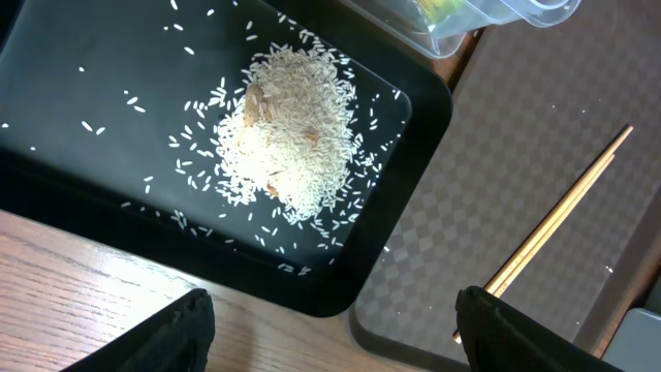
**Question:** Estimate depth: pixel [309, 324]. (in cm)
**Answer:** 28.4 cm

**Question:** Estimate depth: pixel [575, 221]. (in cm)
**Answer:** 33.7 cm

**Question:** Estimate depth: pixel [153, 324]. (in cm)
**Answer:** 7.2 cm

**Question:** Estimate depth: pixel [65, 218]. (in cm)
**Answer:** 19.5 cm

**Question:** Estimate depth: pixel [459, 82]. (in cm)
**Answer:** 27.0 cm

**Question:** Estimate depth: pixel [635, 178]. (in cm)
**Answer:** 34.7 cm

